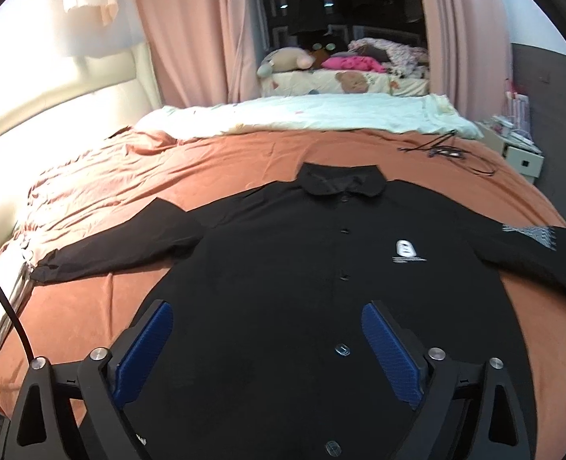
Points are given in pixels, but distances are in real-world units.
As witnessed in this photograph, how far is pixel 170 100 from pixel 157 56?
1.181 feet

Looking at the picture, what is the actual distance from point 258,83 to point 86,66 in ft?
3.579

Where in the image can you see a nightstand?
(522,156)

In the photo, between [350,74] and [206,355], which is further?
[350,74]

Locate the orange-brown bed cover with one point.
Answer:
[119,188]

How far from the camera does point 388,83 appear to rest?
1.331 meters

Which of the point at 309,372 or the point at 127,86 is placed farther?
the point at 127,86

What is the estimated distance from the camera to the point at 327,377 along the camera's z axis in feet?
0.637

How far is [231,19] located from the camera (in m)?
1.045

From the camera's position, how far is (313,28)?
139.8cm

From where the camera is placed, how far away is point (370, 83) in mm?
1357

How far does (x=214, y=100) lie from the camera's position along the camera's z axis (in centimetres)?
140.8

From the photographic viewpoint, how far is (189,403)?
0.175m

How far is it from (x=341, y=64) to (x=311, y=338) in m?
1.766

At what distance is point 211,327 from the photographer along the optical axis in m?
0.244

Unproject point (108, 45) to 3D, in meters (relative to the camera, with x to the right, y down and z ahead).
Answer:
(-1.063, -1.174, 0.956)

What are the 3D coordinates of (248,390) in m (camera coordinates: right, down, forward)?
(-0.028, 0.142, 0.188)

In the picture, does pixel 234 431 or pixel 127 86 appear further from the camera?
pixel 127 86

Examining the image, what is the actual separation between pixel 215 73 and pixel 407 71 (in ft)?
4.203

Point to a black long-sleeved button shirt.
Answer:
(278,268)

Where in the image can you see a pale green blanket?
(310, 114)
